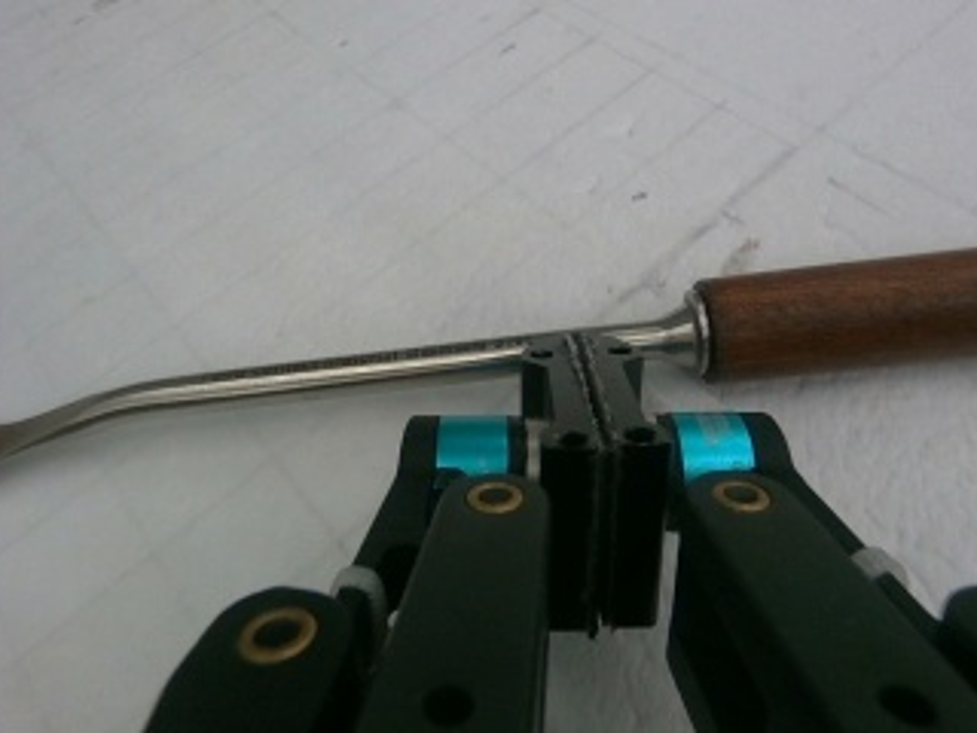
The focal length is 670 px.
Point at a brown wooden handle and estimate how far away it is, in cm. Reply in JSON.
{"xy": [966, 300], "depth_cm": 10.4}
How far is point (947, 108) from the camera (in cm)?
13.4
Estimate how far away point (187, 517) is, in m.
0.11
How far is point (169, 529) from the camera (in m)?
0.11
